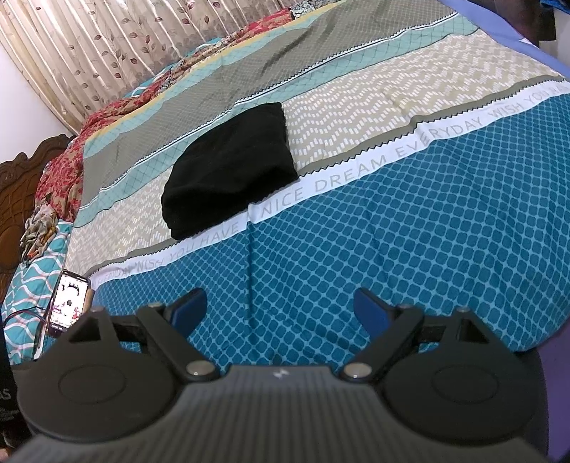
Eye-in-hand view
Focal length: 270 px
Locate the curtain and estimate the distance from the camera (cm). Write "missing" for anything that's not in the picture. (106, 53), 95.4 cm
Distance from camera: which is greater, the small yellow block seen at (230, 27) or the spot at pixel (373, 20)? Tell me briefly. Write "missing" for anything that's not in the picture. missing
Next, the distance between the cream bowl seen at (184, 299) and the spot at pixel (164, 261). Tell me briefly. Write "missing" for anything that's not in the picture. missing
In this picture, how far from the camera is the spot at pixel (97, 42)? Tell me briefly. Roughly 88.8 cm.
